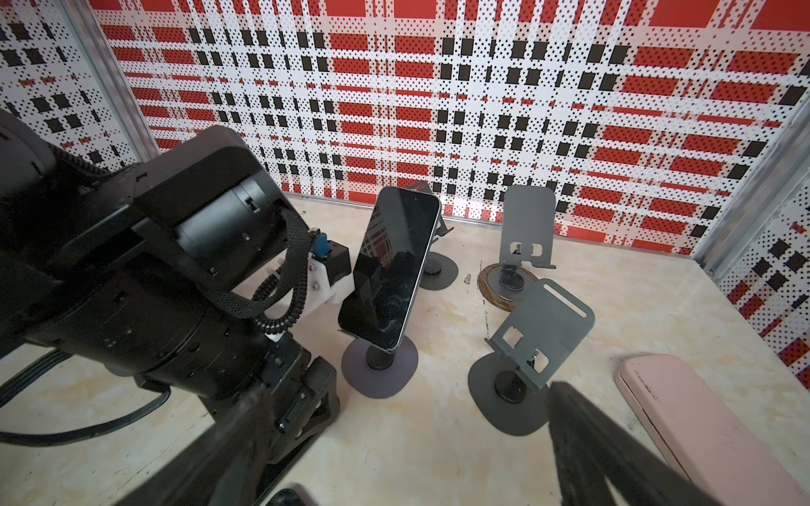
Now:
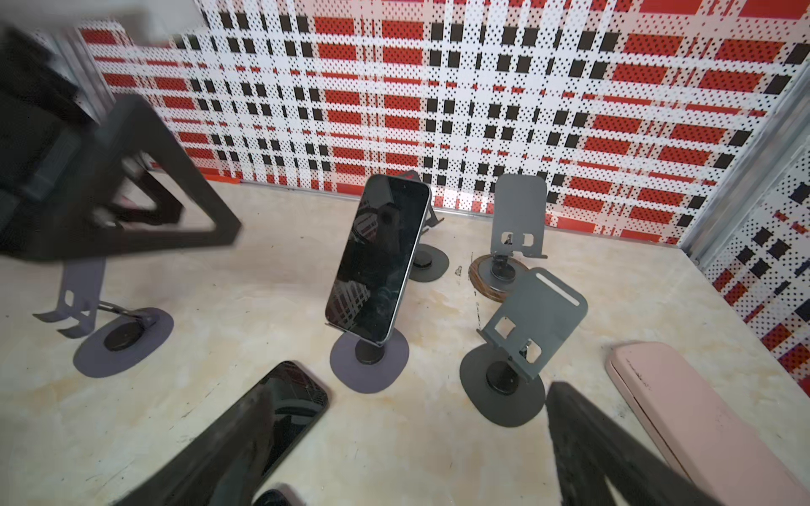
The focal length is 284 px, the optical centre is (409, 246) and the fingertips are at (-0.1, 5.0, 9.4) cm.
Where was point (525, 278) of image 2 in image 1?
[534, 288]
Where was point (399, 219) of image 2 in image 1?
[410, 231]
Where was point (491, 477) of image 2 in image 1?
[498, 485]
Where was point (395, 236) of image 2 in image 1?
[406, 246]
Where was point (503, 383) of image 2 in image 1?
[510, 391]
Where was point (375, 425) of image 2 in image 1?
[385, 430]
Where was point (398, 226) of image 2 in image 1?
[409, 236]
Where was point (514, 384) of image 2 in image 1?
[521, 393]
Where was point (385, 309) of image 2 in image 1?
[395, 316]
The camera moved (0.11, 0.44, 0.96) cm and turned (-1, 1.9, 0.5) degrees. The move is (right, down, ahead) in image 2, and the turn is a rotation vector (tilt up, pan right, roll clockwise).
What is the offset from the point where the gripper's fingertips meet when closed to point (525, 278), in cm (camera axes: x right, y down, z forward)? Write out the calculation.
Same point in image 1: (534, 288)
Lens distortion: small
Without the rotation = (534, 288) rotated by (1, -1.9, -0.5) degrees = (523, 281)
Parallax in y = 281 − 278 = 3 px, too small to triangulate
Depth by eye ≈ 26.6 cm
Right of the camera ≈ 10.9 cm
Down from the camera ≈ 2.8 cm
Offset = (right, down, depth) − fingertips = (10.9, 2.8, 26.6) − (-0.1, 5.0, 9.4) = (11.0, -2.2, 17.2) cm
Is that point where the fingertips would close? no
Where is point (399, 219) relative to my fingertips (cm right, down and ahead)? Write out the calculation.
Same point in image 1: (410, 231)
Lens distortion: small
Without the rotation = (410, 231) rotated by (1, -1.9, -0.5) degrees = (400, 226)
Parallax in y = 226 − 219 = 7 px, too small to triangulate
Depth by eye ≈ 27.0 cm
Right of the camera ≈ -0.9 cm
Down from the camera ≈ -2.4 cm
Offset = (right, down, depth) − fingertips = (-0.9, -2.4, 27.0) − (-0.1, 5.0, 9.4) = (-0.8, -7.4, 17.6) cm
Is that point where the fingertips would close? no
